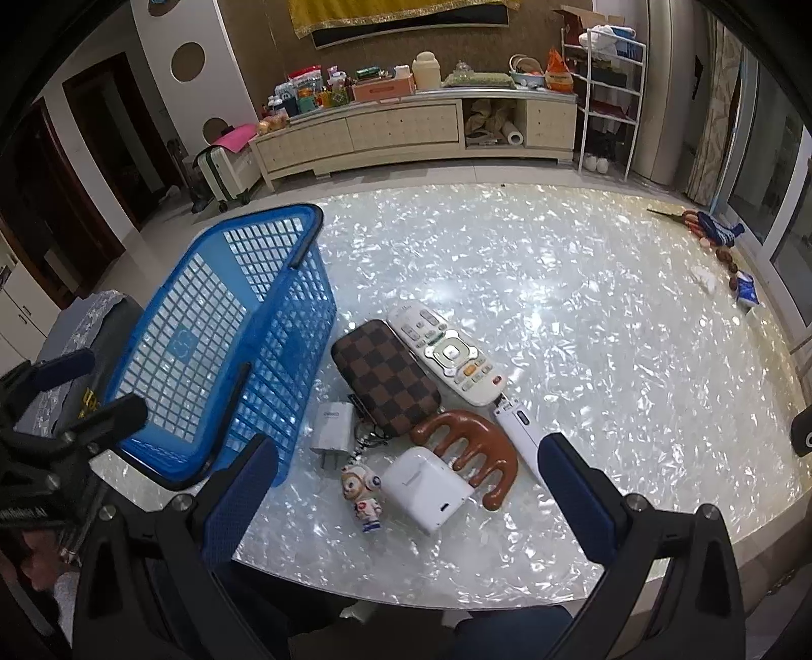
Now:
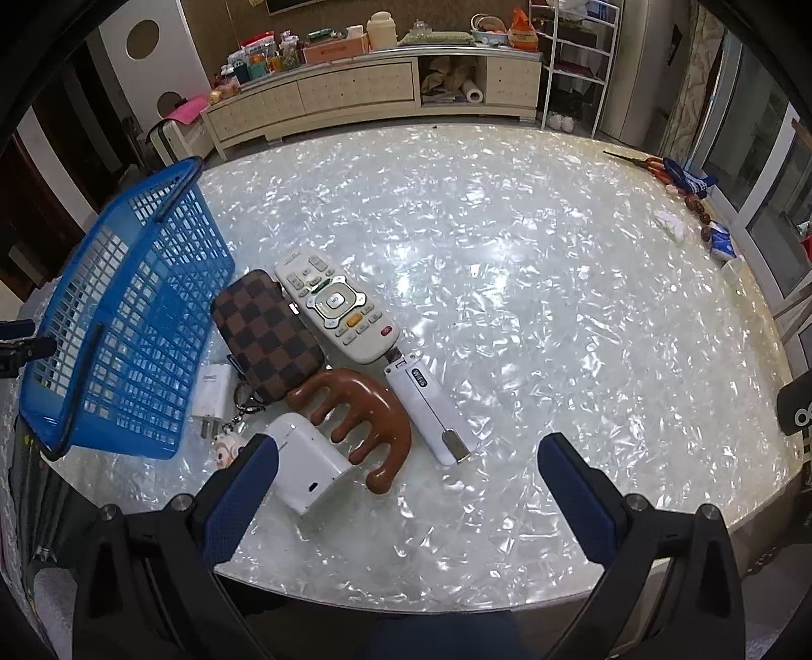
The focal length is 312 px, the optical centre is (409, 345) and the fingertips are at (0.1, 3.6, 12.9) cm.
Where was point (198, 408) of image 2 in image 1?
[321, 441]
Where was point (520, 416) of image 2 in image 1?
[594, 446]
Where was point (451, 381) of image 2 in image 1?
[544, 420]
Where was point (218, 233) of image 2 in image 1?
[325, 278]
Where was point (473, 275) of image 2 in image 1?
[554, 333]
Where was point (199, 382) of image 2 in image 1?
[320, 418]
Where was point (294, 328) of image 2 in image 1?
[415, 375]
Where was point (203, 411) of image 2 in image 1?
[326, 444]
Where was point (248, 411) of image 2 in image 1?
[368, 445]
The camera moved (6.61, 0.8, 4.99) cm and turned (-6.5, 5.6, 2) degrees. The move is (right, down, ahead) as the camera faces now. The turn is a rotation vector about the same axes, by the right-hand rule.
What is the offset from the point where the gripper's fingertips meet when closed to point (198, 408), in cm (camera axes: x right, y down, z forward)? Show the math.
In image 1: (321, 441)
Lens distortion: too large to triangulate
Depth by eye ≈ 19.8 cm
Right of the camera ≈ -16.3 cm
Down from the camera ≈ 4.9 cm
Offset = (right, down, depth) − fingertips = (-16.3, 4.9, 19.8) − (0.1, 3.6, 12.9) = (-16.4, 1.3, 6.9) cm
Between the fingers? no
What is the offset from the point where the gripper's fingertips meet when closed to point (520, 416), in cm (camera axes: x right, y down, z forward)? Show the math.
In image 1: (594, 446)
Lens distortion: too large to triangulate
Depth by eye ≈ 20.4 cm
Right of the camera ≈ 7.8 cm
Down from the camera ≈ 4.9 cm
Offset = (right, down, depth) − fingertips = (7.8, 4.9, 20.4) − (0.1, 3.6, 12.9) = (7.7, 1.3, 7.5) cm
Between the fingers? no
